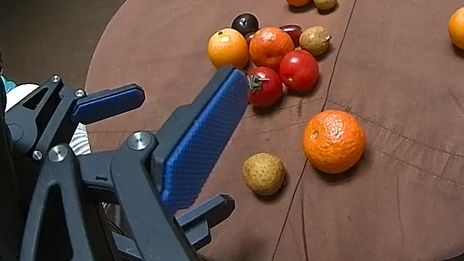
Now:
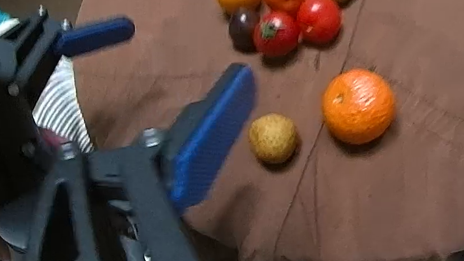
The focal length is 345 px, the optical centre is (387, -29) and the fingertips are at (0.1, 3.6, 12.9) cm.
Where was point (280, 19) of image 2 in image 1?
[264, 73]
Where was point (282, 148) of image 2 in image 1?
[270, 180]
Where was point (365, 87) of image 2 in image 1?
[335, 123]
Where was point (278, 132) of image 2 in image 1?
[266, 167]
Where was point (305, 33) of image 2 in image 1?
[287, 84]
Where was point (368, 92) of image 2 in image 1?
[337, 127]
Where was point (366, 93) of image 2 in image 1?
[336, 128]
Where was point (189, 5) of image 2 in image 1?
[187, 68]
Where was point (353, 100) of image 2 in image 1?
[325, 134]
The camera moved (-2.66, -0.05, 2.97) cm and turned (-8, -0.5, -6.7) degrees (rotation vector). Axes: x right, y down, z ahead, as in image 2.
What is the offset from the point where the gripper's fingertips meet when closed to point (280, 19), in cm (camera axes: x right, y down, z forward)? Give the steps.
In image 1: (264, 73)
Lens distortion: too large to triangulate
Depth by eye ≈ 21.7 cm
Right of the camera ≈ -7.0 cm
Down from the camera ≈ 3.2 cm
From the fingertips = (right, down, depth) - fingertips = (-7.0, 3.2, 21.7) - (0.1, 3.6, 12.9) = (-7.1, -0.4, 8.8) cm
Between the fingers? no
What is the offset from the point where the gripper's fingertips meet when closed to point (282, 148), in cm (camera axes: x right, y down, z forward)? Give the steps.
In image 1: (270, 180)
Lens distortion: too large to triangulate
Depth by eye ≈ 15.8 cm
Right of the camera ≈ -5.6 cm
Down from the camera ≈ 9.4 cm
From the fingertips = (right, down, depth) - fingertips = (-5.6, 9.4, 15.8) - (0.1, 3.6, 12.9) = (-5.7, 5.8, 2.9) cm
Between the fingers? no
